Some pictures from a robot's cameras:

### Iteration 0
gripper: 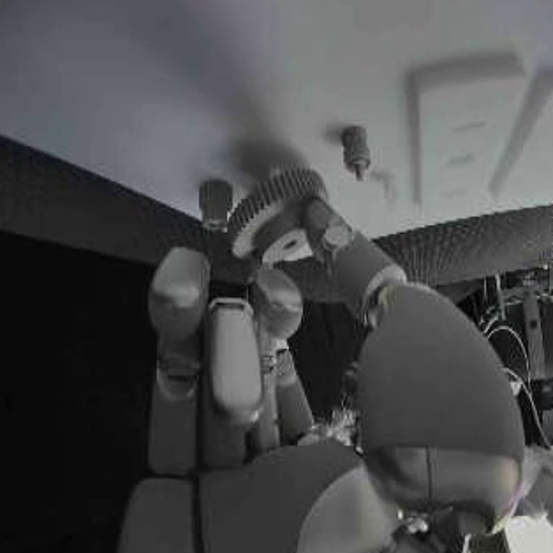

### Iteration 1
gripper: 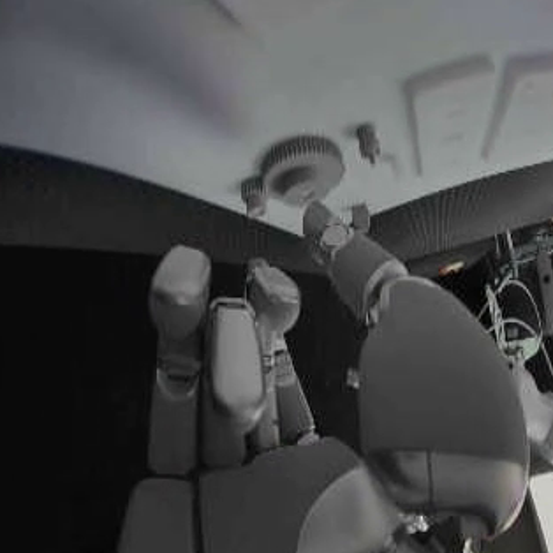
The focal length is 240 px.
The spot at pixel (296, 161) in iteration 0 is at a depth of 135 millimeters.

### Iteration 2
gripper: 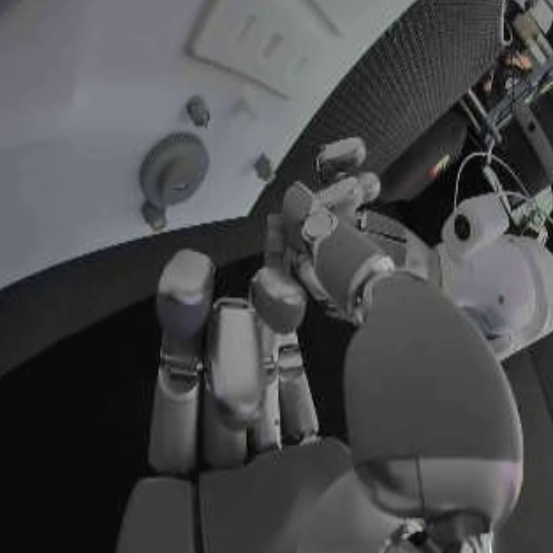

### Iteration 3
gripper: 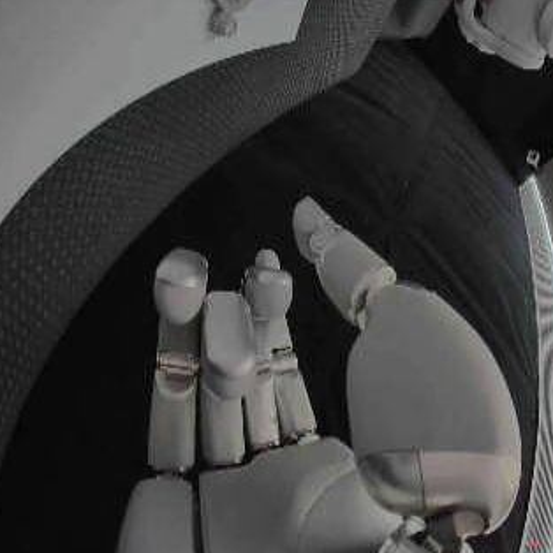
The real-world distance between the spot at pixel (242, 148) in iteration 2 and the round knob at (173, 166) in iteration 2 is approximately 84 millimeters.
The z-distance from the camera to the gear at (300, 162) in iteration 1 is 150 millimeters.
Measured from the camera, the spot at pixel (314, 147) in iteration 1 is 144 millimeters away.
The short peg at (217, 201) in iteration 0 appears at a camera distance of 145 millimeters.
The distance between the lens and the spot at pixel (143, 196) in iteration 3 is 257 millimeters.
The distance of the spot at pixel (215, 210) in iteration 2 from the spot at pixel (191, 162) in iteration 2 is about 116 millimeters.
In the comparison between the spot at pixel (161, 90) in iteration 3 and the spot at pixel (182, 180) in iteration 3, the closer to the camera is the spot at pixel (161, 90) in iteration 3.
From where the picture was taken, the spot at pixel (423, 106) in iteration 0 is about 83 millimeters away.
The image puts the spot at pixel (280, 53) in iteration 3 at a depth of 301 millimeters.
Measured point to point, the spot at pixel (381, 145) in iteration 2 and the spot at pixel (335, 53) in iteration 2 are 313 millimeters apart.
